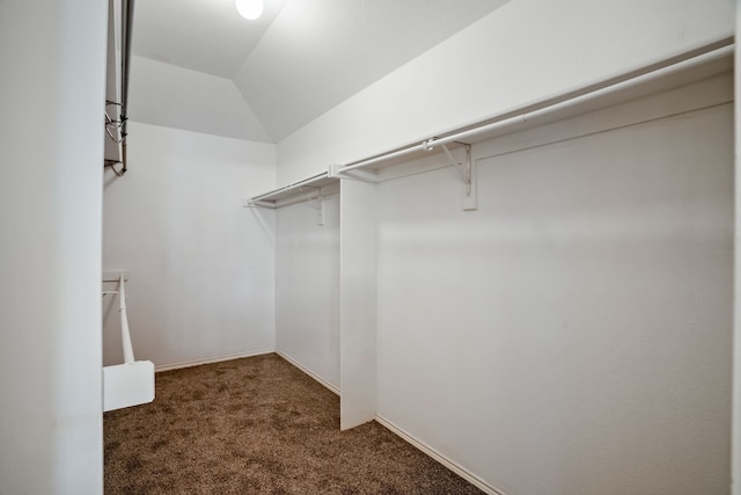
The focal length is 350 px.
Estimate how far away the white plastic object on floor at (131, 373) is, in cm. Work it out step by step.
Edges: (120, 271), (119, 409)
Physical span ~ 33.7 cm
Span in the image = sqrt((120 - 119)**2 + (409 - 271)**2) = 138 px
Distance from the camera = focal length * physical span / span in the image = 350 * 33.7 / 138 = 85.5 cm
